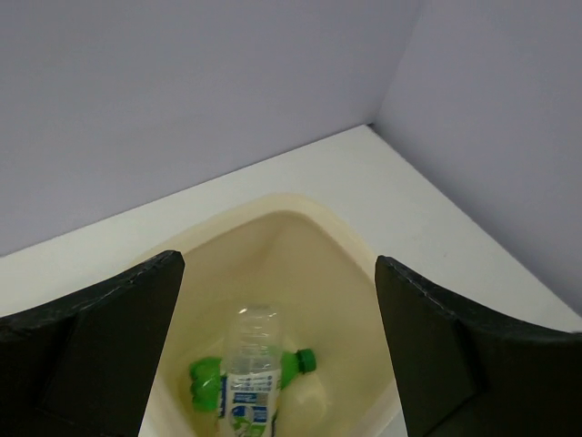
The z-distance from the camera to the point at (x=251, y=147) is 69.5 cm.
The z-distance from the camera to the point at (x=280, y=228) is 35.3 cm.
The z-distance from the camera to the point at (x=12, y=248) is 52.6 cm.
